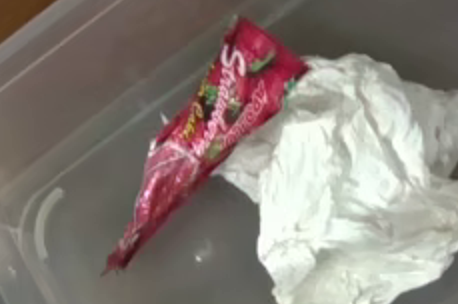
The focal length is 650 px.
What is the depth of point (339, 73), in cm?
27.4
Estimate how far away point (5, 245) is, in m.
0.35
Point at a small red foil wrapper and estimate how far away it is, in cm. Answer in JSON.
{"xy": [253, 73], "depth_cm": 29.6}
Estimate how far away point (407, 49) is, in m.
0.32
